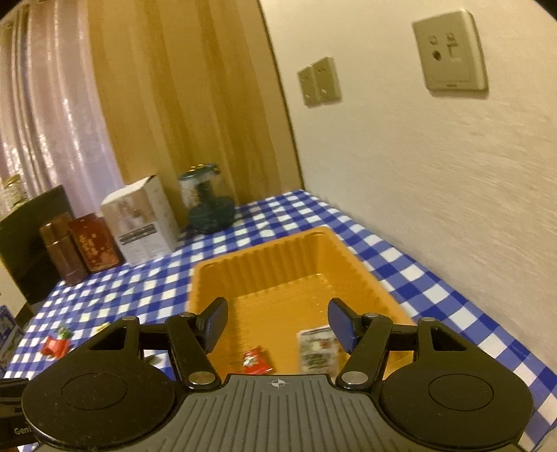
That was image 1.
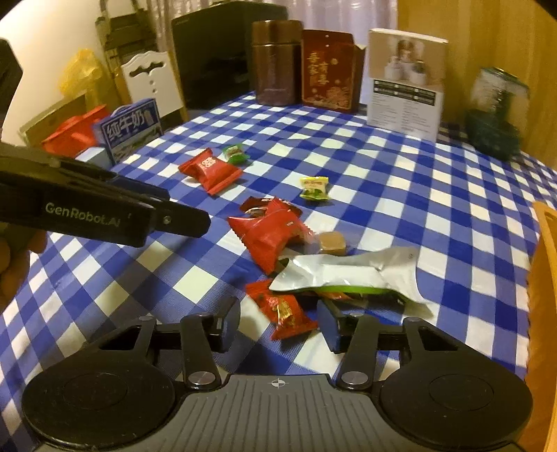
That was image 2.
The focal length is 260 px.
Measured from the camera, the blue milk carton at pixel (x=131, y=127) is 28 in away.
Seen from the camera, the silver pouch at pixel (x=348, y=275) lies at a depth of 7 in.
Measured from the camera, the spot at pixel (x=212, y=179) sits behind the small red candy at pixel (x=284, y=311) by 5 in.
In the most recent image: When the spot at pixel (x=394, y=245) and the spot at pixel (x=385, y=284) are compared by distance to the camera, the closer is the spot at pixel (x=385, y=284).
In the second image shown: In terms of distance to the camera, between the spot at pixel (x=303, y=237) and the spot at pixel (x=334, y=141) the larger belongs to the spot at pixel (x=334, y=141).
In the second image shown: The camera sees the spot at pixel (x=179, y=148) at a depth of 15 in.
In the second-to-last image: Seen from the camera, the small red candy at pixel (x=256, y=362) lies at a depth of 10 in.
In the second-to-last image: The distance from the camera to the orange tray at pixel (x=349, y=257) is 12 in.
